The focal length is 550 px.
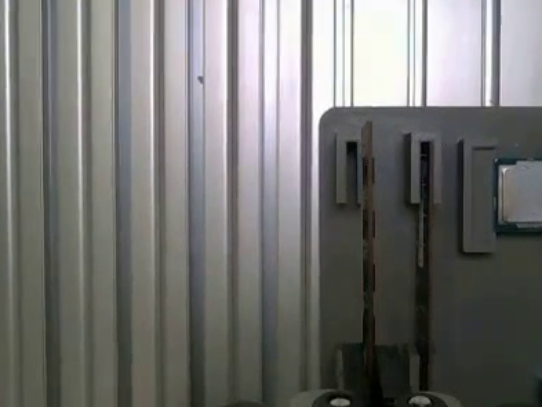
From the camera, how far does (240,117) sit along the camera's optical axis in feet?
0.96

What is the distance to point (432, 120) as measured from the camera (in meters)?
0.27

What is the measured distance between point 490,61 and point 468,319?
13.7 cm

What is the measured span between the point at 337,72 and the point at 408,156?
0.06m

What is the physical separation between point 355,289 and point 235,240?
69 mm

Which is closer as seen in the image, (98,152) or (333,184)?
(333,184)

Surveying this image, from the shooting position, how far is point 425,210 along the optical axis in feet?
0.89

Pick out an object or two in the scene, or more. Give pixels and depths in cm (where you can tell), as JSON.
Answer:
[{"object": "square silver processor", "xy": [533, 196], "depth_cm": 25.9}, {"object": "grey holder tray", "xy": [494, 326], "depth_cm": 27.6}, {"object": "ram", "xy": [367, 257]}]

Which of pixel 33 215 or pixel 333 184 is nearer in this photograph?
pixel 333 184

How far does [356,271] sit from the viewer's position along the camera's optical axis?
0.930 ft

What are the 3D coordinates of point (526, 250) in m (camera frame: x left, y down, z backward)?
(-0.133, 0.025, -0.271)

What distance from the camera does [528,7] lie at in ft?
0.89

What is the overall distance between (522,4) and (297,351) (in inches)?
8.67

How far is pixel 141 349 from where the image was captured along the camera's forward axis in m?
0.31

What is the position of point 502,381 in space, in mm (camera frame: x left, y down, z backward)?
(-122, 94, -276)

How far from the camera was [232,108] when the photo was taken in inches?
11.58

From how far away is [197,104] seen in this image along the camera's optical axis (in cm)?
29.8
